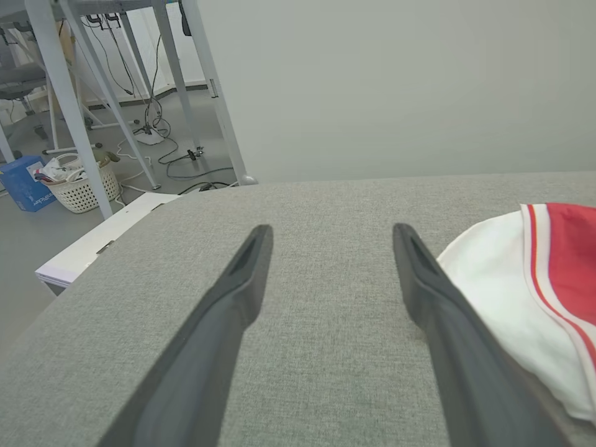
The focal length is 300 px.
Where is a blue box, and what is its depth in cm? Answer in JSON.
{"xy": [31, 194], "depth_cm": 118.2}
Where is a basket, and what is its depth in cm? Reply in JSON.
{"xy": [73, 193], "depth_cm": 109.9}
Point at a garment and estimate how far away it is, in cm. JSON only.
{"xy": [586, 281], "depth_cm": 19.2}
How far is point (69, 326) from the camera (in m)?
0.25
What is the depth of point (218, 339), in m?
0.07
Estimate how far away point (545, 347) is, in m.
0.15
